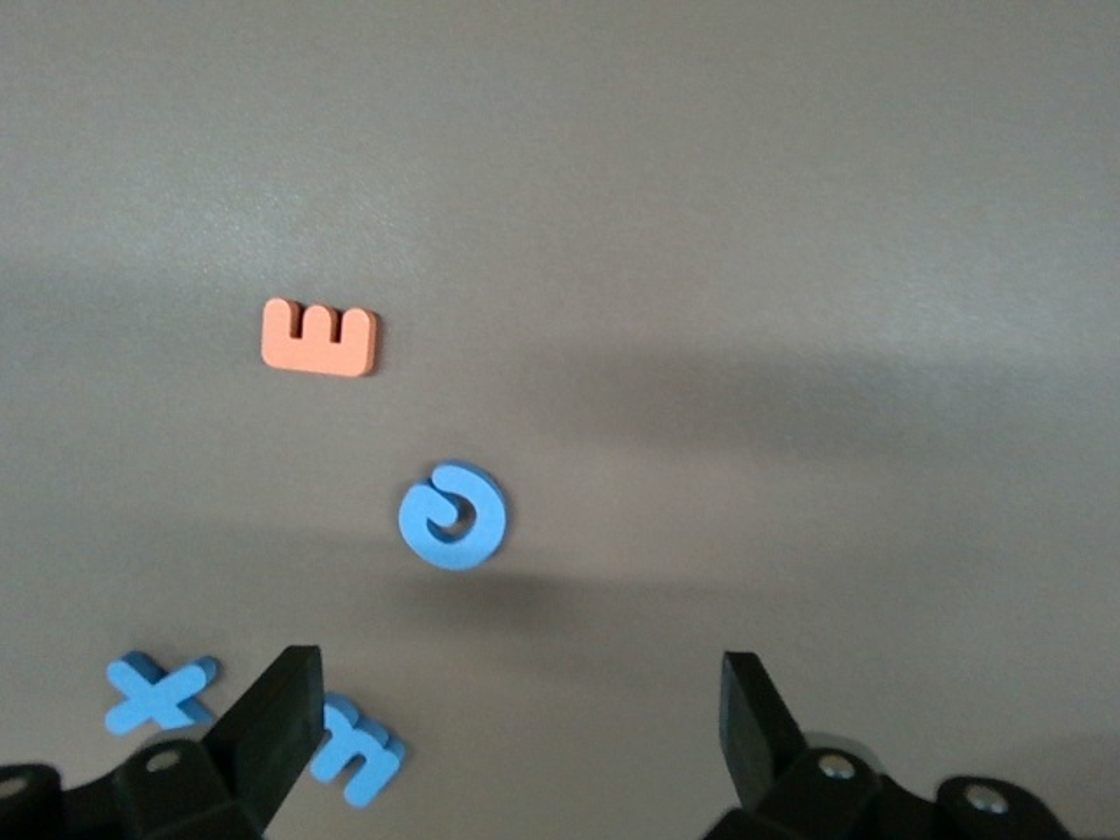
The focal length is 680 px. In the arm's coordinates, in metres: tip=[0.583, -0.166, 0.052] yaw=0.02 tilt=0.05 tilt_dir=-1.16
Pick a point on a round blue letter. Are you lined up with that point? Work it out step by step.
Round blue letter: at (454, 515)
Going straight down, the gripper lands at: (530, 595)
Error right in the image ≈ -0.022 m
Error up in the image ≈ 0.029 m
Image right, in the arm's axes = (cos(yaw), sin(yaw)) = (cos(0.02), sin(0.02)) = (1.000, 0.020)
Image up, in the arm's axes = (-sin(yaw), cos(yaw)) = (-0.020, 1.000)
Move = error right × image right + error up × image up = -0.022 × (1.000, 0.020) + 0.029 × (-0.020, 1.000) = (-0.023, 0.029) m
Goal = tip + move = (0.583, -0.166) + (-0.023, 0.029) = (0.560, -0.137) m
Distance to move = √((-0.023)² + 0.029²) = 0.037 m
Lined up (within 0.02 m)? 0.037 ≥ 0.02, so no
